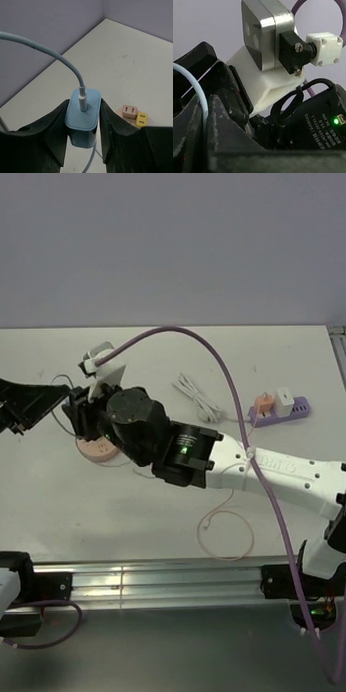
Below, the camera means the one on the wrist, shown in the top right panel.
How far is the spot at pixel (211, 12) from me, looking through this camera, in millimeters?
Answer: Approximately 878 millimeters.
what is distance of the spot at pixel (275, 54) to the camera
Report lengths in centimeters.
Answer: Approximately 17.7 centimeters.
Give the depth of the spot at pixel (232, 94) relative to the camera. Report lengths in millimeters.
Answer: Approximately 175 millimeters.
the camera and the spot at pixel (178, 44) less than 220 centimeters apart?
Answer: Yes.
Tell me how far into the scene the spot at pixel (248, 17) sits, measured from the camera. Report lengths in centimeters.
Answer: Approximately 18.2 centimeters.
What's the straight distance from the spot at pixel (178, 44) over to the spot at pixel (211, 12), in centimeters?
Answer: Approximately 17.1 centimeters.
